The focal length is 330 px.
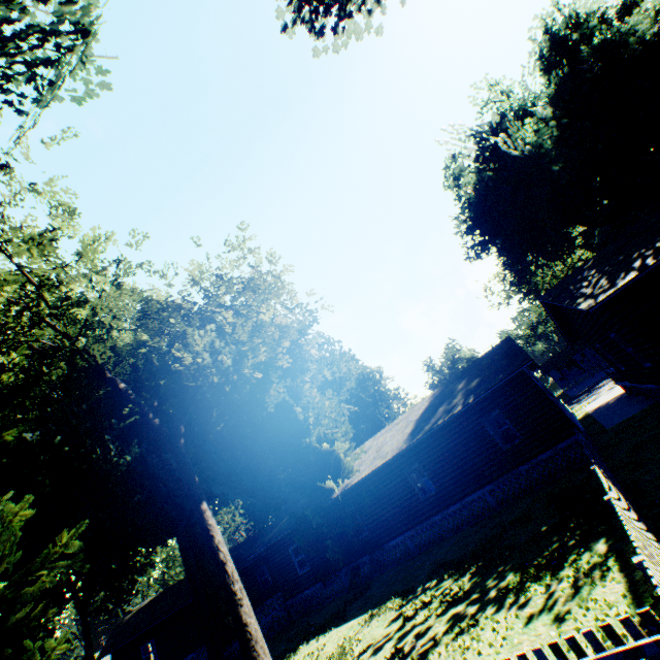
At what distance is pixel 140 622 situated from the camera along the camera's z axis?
28250 mm

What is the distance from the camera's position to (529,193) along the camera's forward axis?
2608 cm

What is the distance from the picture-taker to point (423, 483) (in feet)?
75.0

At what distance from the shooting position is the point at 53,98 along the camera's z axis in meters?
9.62

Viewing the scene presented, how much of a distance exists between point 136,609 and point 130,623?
98.8 inches

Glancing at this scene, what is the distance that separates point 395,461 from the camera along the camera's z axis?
18.4 meters

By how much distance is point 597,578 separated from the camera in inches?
259

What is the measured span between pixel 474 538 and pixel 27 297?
40.3 meters

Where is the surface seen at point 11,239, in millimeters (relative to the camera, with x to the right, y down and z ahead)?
(-12329, -3497, 12789)

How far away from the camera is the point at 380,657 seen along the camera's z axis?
911 centimetres

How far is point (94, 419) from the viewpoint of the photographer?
18641 mm

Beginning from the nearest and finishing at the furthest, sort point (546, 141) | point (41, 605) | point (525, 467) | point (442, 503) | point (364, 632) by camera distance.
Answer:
point (41, 605) < point (364, 632) < point (525, 467) < point (442, 503) < point (546, 141)

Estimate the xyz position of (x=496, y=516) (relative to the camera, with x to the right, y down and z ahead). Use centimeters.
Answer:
(746, 834, 1479)

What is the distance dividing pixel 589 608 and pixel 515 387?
10.8 meters

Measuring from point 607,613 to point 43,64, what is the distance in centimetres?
1894

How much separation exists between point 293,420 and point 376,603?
1057 centimetres

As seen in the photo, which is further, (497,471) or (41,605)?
(497,471)

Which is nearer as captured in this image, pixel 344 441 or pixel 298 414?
pixel 298 414

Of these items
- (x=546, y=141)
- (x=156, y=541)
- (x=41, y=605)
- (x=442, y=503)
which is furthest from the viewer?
(x=546, y=141)

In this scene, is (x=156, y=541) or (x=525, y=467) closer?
(x=525, y=467)

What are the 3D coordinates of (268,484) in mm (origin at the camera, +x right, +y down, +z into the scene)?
(-3664, 9205, 19703)

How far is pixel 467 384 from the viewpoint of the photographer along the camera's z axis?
1811cm

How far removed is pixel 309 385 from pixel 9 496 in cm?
1537
